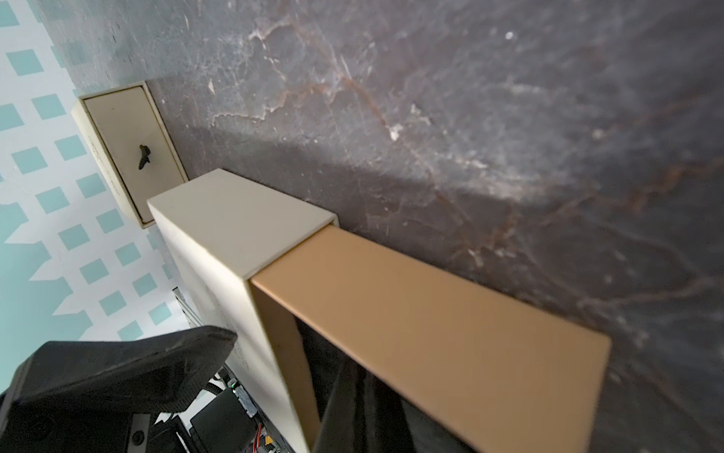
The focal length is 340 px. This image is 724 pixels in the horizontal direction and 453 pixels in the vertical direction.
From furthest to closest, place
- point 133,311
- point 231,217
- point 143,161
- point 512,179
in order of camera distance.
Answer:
point 133,311, point 143,161, point 231,217, point 512,179

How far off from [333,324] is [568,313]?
48mm

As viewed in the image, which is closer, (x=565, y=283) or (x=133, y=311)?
(x=565, y=283)

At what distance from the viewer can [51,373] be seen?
5.51 inches

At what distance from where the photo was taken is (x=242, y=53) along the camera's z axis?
0.358ft

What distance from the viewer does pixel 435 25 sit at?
5.9 centimetres

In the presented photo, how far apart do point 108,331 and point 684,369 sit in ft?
2.365

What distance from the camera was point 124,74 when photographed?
23.1 cm

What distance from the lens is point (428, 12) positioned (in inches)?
2.33

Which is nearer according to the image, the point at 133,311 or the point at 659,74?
the point at 659,74

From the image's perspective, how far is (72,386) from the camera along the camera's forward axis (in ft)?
0.458

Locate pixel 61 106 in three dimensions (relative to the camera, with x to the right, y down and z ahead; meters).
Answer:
(-0.449, -0.168, 0.485)

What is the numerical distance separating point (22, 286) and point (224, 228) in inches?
23.22

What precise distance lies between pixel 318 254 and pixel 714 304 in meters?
0.081

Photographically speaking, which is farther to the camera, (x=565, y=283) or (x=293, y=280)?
(x=293, y=280)

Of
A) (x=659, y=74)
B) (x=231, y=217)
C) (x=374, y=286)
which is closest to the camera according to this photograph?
(x=659, y=74)

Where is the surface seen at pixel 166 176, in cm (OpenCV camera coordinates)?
(-12.6, -3.1, 21.4)

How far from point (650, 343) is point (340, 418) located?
0.060 m

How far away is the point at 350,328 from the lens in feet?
0.252

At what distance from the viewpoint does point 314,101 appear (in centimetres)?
9.4

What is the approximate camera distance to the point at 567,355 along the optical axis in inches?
2.55

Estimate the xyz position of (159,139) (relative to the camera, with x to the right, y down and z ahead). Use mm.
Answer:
(-129, -52, 209)

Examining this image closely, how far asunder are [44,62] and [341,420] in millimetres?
651
